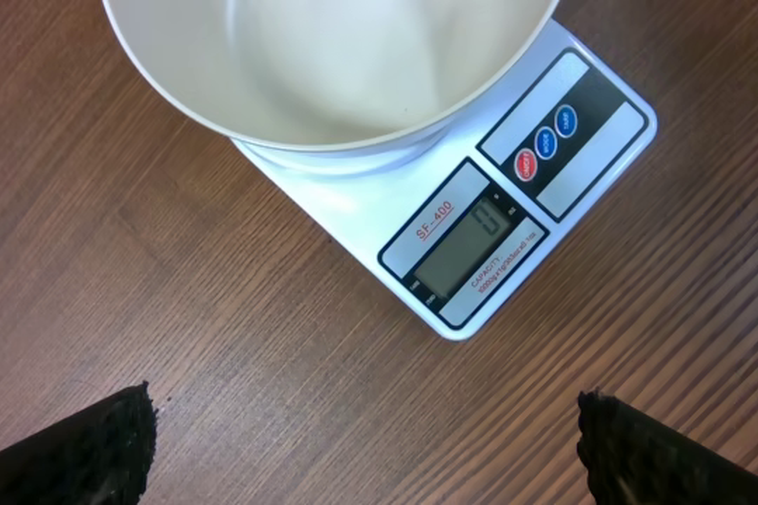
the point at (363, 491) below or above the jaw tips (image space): below
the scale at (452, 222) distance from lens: 0.224 m
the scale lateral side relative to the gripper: right
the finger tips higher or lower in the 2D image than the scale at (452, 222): lower
